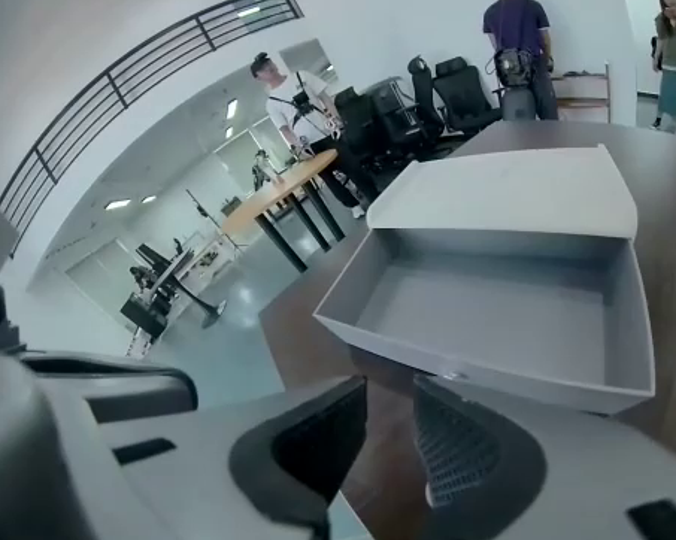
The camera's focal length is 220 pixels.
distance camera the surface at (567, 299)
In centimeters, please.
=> 12.6 cm.
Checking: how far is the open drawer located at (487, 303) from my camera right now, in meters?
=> 0.175 m.
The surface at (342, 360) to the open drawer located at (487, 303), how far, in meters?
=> 0.161 m.
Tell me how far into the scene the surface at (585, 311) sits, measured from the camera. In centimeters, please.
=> 11.0 cm.
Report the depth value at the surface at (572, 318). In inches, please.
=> 4.6 in.
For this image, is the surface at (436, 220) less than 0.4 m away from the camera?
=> Yes.
